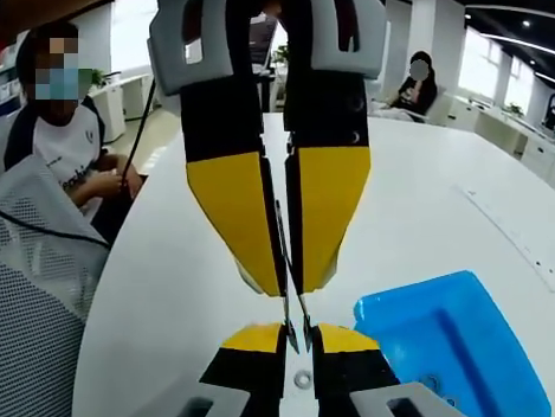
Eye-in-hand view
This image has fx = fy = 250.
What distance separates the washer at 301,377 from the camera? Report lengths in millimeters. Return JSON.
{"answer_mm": 156}
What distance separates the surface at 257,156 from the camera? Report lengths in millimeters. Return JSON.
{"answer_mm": 65}
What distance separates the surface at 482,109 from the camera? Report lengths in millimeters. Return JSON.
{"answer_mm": 2067}
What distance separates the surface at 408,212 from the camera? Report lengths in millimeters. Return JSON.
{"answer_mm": 327}
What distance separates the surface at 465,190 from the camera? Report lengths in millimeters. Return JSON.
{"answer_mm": 391}
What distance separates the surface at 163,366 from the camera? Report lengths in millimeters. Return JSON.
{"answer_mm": 155}
